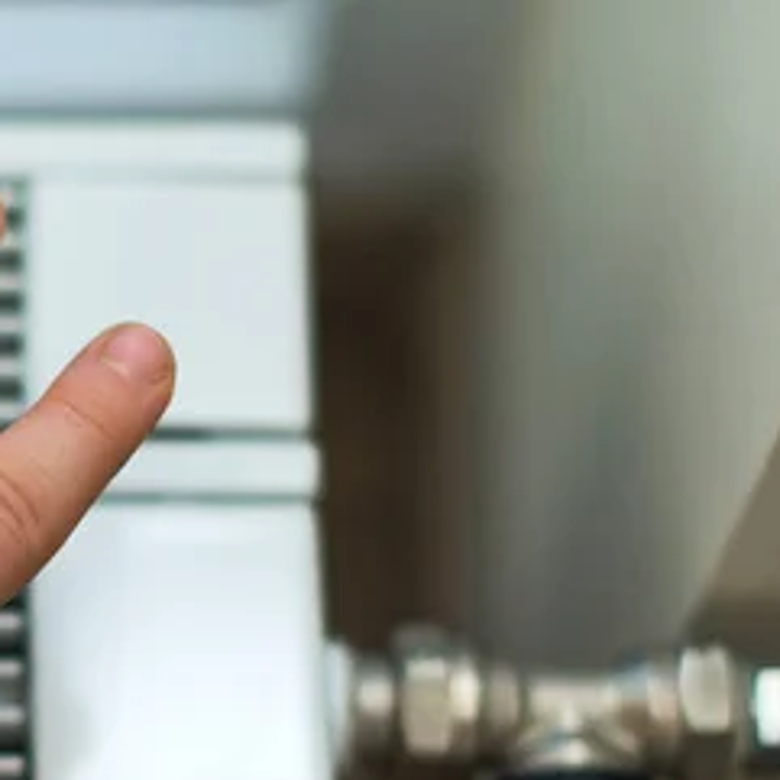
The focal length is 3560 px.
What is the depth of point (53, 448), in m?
0.71
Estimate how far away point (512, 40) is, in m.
0.88
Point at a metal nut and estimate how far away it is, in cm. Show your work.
Pixel: (435, 700)
Edges: (428, 632), (445, 765)
Span in the image = √((445 − 428)² + (765 − 632)²) = 134 px
True span ≈ 2.9 cm
Distance = focal length × true span ÷ span in the image = 3560 × 2.9 ÷ 134 = 77.0 cm
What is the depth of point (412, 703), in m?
0.78
